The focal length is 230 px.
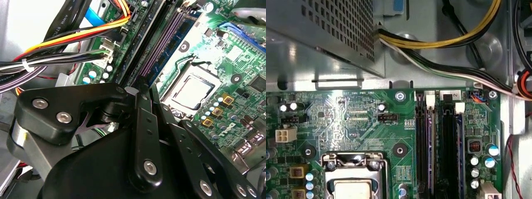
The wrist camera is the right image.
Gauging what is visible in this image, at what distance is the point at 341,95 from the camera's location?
0.626ft

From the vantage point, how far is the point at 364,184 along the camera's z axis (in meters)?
0.183

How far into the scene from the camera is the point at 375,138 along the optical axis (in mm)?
187

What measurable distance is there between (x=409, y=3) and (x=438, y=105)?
0.300 feet

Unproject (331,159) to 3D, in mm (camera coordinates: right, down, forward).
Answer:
(-54, 48, 188)

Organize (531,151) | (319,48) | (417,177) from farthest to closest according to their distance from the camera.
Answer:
(531,151) > (417,177) > (319,48)

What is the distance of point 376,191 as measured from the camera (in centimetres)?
18.2

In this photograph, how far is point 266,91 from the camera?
0.197m

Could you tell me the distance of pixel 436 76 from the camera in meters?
0.189

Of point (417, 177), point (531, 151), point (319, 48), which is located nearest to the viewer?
point (319, 48)

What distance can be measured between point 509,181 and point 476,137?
0.161 feet

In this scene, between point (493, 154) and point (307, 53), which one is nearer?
point (307, 53)

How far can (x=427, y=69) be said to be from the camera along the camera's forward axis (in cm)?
17.8

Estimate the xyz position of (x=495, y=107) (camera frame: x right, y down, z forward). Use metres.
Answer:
(0.076, 0.006, 0.178)

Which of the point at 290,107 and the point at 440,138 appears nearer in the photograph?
the point at 440,138

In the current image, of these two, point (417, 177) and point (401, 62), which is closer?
point (417, 177)

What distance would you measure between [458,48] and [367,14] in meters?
0.082

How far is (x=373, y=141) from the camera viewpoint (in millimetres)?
188

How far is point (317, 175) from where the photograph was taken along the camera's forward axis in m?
0.192

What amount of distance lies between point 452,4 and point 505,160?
13.7cm

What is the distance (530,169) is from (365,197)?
13.9cm

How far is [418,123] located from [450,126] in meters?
0.024

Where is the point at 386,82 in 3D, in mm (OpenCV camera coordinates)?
(-10, -14, 194)
